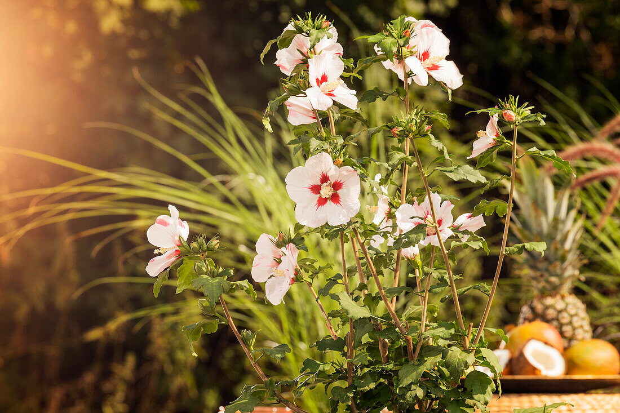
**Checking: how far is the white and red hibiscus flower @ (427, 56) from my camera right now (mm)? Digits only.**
999

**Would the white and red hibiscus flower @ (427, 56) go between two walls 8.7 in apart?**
Yes.

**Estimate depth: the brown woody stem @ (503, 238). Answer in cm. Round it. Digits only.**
96

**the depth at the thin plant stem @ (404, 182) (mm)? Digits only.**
1007

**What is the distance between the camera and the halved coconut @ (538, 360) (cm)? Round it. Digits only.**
149

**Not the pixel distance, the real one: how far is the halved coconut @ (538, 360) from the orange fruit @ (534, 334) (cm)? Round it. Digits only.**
5

